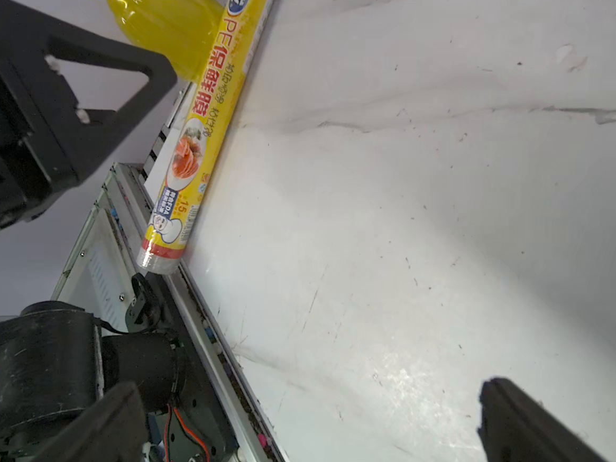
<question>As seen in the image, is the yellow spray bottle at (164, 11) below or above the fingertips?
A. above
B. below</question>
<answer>A.</answer>
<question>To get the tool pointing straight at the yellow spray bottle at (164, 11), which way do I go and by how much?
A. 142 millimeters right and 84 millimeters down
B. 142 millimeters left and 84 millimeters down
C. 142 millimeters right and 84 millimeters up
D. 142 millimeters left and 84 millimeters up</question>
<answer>D.</answer>
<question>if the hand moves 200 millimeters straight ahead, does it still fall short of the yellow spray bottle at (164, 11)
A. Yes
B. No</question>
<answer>A.</answer>
